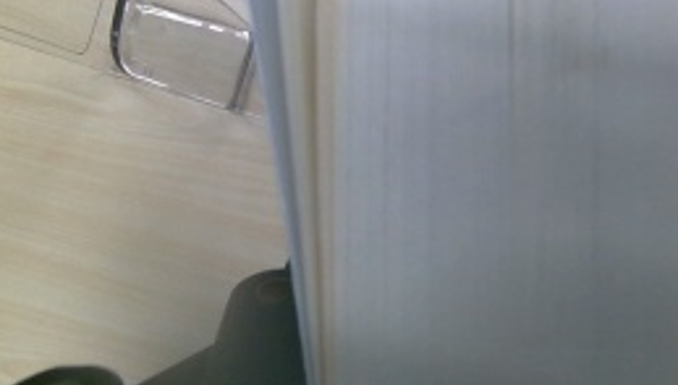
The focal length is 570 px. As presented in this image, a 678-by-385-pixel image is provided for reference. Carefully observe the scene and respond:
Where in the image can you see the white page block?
(561, 166)

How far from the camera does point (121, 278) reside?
0.341 meters

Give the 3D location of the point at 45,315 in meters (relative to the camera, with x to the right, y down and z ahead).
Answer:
(-0.163, 0.069, 0.351)

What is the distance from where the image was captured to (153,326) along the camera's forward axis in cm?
33.8

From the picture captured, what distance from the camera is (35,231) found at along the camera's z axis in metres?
0.351

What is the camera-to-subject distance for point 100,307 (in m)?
0.344

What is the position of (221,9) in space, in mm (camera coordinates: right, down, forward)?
(-65, -103, 326)

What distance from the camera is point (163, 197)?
0.335 metres

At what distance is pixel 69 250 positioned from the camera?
1.139ft

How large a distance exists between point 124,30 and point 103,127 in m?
0.056

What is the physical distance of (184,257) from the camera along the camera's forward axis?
333mm

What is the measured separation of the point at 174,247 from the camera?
335mm

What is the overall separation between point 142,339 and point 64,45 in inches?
6.78
